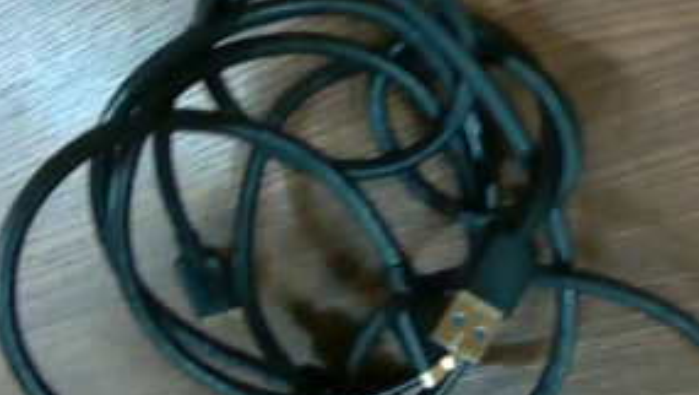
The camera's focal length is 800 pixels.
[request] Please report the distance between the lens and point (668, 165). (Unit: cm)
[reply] 19.8 centimeters.
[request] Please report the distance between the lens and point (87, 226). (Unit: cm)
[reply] 26.4 centimeters.
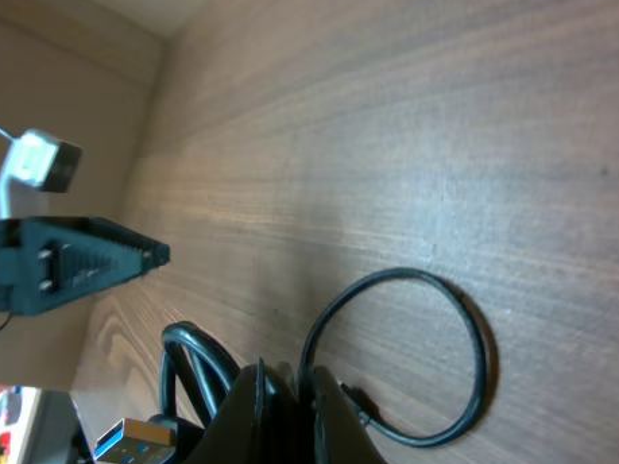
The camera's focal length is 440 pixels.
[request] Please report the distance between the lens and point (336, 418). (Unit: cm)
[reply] 6.9 centimeters.
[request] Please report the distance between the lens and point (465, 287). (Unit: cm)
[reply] 24.8 centimeters.
